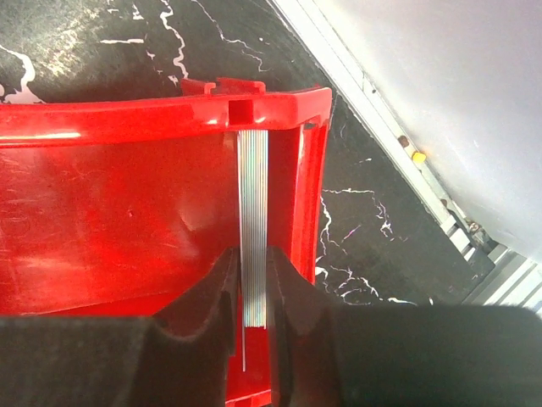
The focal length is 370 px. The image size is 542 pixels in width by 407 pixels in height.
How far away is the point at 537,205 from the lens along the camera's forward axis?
23.4cm

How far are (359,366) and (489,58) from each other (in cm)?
17.5

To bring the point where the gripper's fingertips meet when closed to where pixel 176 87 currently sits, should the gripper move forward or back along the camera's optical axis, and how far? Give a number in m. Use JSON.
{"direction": "forward", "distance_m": 0.019}

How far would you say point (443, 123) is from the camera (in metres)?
0.235

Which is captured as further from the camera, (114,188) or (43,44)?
(114,188)

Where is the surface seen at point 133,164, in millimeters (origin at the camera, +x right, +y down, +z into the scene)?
(-64, -18, 168)

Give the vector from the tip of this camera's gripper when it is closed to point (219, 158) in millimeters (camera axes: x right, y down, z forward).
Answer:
(-12, -42, 33)

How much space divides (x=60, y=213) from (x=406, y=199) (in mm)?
202

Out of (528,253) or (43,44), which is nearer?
(43,44)

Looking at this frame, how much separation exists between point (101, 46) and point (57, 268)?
0.105 meters

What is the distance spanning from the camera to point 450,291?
29.8cm

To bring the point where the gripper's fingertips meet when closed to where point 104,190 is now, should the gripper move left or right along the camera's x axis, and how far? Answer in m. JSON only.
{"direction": "left", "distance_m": 0.064}

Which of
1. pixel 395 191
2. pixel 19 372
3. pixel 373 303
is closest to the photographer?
pixel 19 372

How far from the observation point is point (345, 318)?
3.4cm

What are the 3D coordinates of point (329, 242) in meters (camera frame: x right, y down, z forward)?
(0.036, 0.024, 0.232)

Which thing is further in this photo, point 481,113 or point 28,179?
point 481,113

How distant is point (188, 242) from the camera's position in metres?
0.192

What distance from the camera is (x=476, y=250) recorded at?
1.036 feet

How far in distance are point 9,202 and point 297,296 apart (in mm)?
139

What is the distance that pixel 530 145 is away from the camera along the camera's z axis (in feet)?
0.625

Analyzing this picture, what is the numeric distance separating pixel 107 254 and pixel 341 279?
14.8cm

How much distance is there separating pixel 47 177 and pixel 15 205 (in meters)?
0.019

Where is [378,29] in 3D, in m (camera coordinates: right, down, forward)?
(0.058, -0.094, 0.201)

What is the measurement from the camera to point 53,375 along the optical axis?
0.029 meters

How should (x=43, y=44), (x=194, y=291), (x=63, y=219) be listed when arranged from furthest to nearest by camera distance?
1. (x=63, y=219)
2. (x=43, y=44)
3. (x=194, y=291)

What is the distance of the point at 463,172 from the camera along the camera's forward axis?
0.271 m

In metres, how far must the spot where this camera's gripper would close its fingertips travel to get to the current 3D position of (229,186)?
0.049
